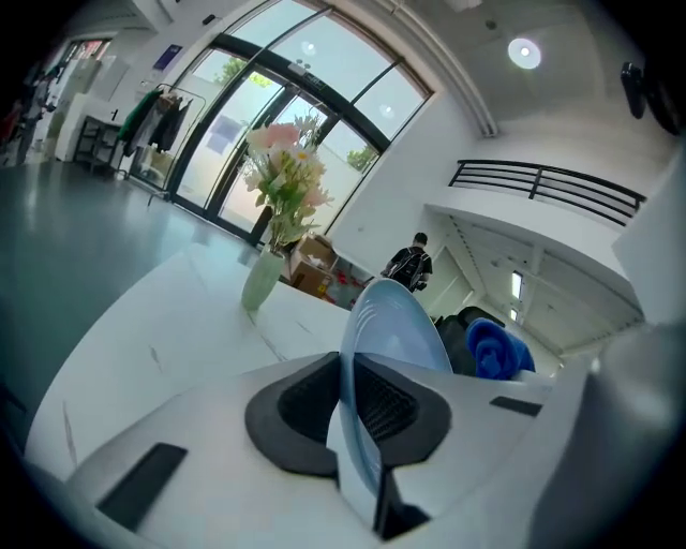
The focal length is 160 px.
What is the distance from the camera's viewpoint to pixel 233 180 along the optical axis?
188.5cm

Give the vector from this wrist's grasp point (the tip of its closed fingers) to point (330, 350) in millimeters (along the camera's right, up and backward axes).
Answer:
(-38, -128, -251)

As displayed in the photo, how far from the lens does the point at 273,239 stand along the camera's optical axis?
0.917ft

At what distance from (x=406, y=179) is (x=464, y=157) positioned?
173.8 cm

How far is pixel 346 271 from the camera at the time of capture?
242.9 centimetres

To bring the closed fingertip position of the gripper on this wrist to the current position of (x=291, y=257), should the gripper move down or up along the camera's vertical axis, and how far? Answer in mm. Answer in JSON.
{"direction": "up", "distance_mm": 268}

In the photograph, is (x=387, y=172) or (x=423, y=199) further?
(x=423, y=199)

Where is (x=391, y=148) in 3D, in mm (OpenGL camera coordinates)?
(786, 2047, -2196)

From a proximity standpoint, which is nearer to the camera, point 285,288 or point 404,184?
point 285,288

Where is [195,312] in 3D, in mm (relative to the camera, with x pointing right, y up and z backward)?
(-244, -64, -208)

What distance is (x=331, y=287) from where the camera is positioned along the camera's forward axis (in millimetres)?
2010

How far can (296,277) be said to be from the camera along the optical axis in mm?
1808

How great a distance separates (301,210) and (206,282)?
248 millimetres

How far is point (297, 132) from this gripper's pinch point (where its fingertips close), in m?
0.243

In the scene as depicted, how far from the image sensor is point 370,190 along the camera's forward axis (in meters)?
2.371

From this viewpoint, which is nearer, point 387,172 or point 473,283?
point 387,172

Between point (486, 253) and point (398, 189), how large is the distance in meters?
2.632

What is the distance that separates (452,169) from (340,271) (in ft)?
10.136

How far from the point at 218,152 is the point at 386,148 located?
2657mm

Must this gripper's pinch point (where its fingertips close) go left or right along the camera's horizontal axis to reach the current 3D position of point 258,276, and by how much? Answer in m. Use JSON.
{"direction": "left", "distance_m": 0.162}

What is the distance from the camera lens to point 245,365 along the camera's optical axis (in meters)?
0.203

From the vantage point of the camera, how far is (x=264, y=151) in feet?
0.568

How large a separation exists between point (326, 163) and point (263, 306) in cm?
264.5

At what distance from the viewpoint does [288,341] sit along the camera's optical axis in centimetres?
30.3

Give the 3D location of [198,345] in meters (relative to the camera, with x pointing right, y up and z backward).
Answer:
(-0.206, -0.103, -0.173)

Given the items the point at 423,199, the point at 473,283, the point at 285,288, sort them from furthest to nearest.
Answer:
the point at 473,283, the point at 423,199, the point at 285,288

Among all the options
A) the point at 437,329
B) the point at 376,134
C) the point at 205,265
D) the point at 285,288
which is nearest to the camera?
the point at 205,265
